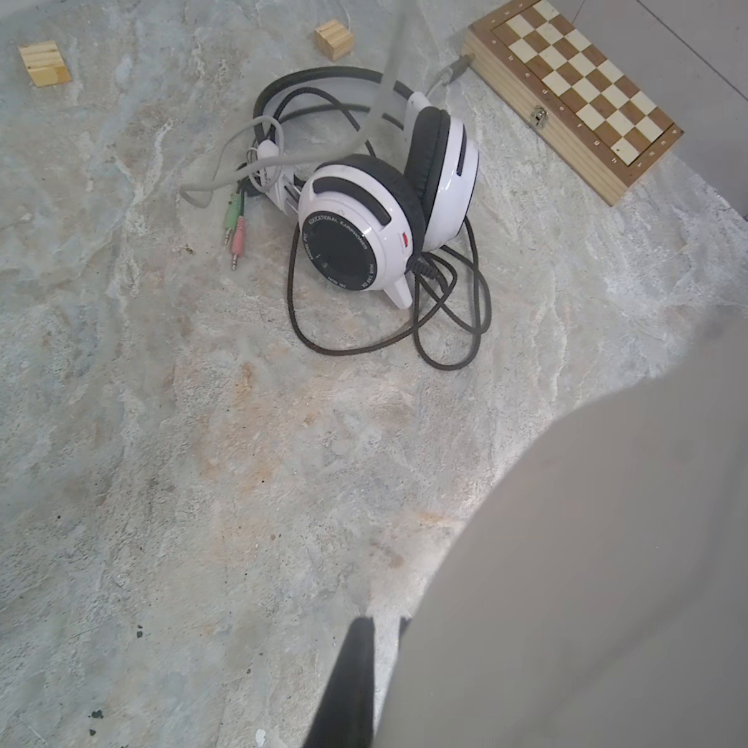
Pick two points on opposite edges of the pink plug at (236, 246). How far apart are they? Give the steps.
True size ≈ 4.4 cm
Edge pixels: (236, 267), (238, 216)
Size in pixels = √((238 - 236)² + (267 - 216)²) = 51 px
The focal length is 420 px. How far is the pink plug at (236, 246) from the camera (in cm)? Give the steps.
Depth = focal length · true size / size in pixels = 420 · 4.4 / 51 = 36.2 cm
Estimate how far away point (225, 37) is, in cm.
43.4
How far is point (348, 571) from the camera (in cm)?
31.3
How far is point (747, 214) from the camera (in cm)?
54.0
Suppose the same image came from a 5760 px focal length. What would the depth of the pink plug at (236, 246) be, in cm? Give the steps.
Depth = focal length · true size / size in pixels = 5760 · 4.4 / 51 = 496.9 cm
